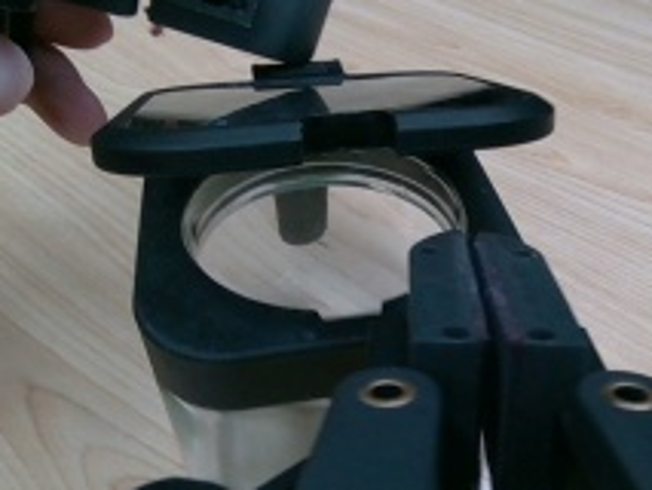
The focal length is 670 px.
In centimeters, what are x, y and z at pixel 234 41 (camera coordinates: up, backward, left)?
(4.8, -16.3, 2.1)

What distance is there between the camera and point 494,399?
7.9cm

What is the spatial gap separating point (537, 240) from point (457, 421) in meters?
0.19

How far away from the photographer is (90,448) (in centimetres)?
19.3

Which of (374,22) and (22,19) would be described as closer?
(22,19)

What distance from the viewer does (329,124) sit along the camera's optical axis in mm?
133

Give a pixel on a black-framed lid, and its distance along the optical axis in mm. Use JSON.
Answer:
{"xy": [322, 114], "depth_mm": 132}

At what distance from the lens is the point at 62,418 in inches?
7.92

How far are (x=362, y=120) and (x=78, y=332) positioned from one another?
0.14m

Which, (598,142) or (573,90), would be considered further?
(573,90)

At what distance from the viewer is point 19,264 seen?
253 millimetres

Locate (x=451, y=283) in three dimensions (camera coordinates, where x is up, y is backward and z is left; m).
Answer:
(-0.005, -0.089, -0.017)

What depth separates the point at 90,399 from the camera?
0.675 feet

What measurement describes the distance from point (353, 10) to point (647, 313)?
28.4cm

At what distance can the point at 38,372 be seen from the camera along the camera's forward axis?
21.5 centimetres

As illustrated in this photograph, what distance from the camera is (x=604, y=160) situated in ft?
0.96

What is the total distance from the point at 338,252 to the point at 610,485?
0.20 m
